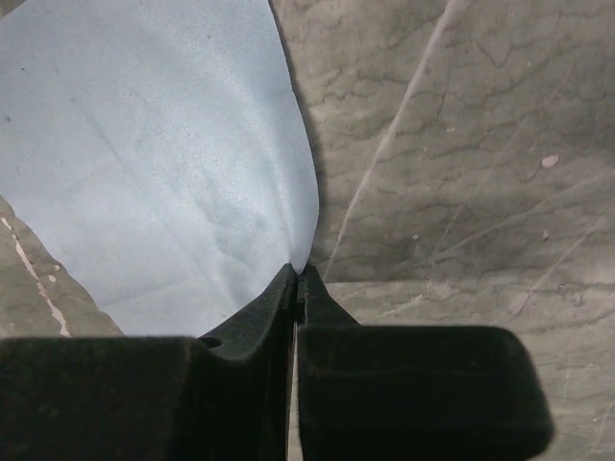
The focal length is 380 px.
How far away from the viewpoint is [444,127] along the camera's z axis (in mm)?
115

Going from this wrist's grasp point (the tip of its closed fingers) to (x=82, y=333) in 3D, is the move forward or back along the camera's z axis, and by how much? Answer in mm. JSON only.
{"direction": "forward", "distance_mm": 45}

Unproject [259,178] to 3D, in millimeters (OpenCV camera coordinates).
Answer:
(-19, -17, 132)

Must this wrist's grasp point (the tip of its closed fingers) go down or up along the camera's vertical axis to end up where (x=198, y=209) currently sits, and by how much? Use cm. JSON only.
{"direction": "up", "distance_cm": 2.4}

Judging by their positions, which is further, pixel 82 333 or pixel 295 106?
pixel 82 333

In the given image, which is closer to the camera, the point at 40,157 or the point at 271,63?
the point at 271,63

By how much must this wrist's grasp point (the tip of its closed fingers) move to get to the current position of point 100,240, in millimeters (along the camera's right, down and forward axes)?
(-88, -11, 9)

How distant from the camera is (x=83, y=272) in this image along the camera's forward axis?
0.170 m

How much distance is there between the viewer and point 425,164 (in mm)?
122

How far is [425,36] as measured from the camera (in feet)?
0.338

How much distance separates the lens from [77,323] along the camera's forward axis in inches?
7.48

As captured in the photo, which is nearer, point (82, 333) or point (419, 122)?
point (419, 122)

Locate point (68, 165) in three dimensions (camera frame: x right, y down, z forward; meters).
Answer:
(-0.093, -0.024, 0.142)

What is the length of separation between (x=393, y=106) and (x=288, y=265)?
0.068 metres

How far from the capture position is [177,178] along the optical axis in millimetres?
138

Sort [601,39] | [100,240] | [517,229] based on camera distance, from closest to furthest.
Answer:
[601,39] → [517,229] → [100,240]

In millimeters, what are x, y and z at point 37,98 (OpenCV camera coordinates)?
(-96, -45, 129)

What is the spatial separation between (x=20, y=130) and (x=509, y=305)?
0.640 ft

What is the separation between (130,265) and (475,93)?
0.149 metres

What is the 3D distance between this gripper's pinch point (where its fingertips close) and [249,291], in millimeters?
30

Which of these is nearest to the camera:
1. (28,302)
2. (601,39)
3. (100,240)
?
(601,39)

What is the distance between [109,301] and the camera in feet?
0.583

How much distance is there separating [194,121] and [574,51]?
11.3 centimetres

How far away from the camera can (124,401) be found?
0.030 m

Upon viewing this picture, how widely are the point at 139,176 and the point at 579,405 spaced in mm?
211

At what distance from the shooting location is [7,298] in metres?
0.188
